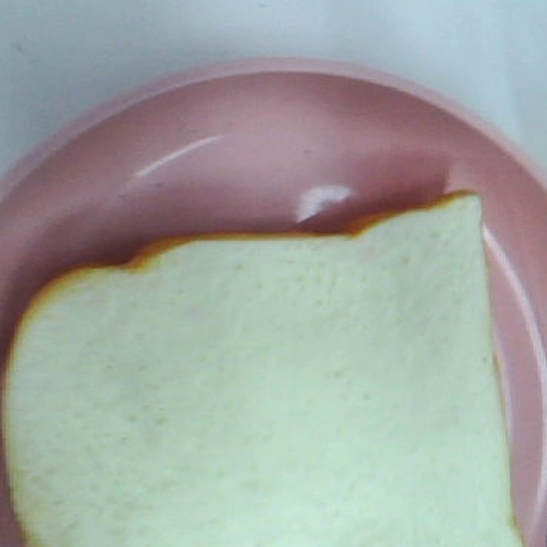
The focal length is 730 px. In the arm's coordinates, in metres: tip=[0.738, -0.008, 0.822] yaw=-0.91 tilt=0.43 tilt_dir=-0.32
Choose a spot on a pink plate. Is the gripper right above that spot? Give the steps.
Pink plate: pixel (254, 146)
Where the gripper would land: (165, 420)
Gap right in the image ≈ 0.029 m
Gap up in the image ≈ 0.067 m
Image right, in the arm's axes = (cos(yaw), sin(yaw)) = (cos(-0.91), sin(-0.91)) = (0.614, -0.790)
Image up, in the arm's axes = (-sin(yaw), cos(yaw)) = (0.790, 0.614)
Move = gap right × image right + gap up × image up = 0.029 × (0.614, -0.790) + 0.067 × (0.790, 0.614) = (0.071, 0.018) m
Goal = tip + move = (0.738, -0.008) + (0.071, 0.018) = (0.809, 0.010) m
Distance to move = √(0.071² + 0.018²) = 0.073 m
Lined up (within 0.02 m)? 0.073 ≥ 0.02, so no
